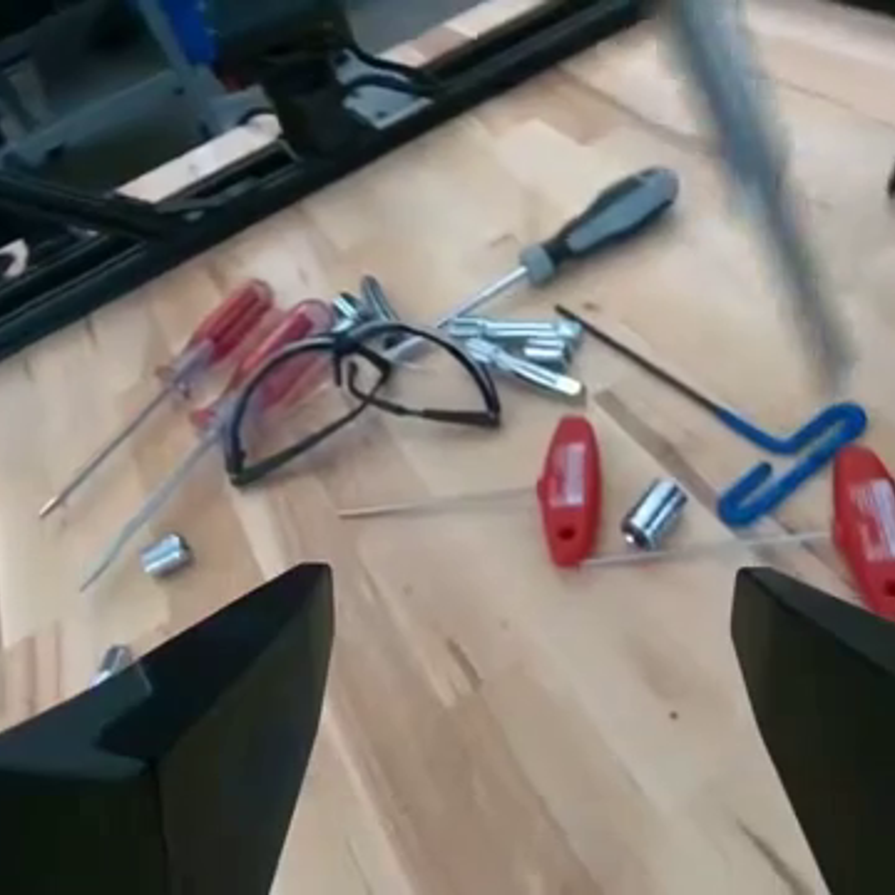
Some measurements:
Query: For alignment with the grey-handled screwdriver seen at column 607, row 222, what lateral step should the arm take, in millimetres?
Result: 71 millimetres right.
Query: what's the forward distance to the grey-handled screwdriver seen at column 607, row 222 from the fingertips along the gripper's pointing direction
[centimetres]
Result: 37.0 centimetres.
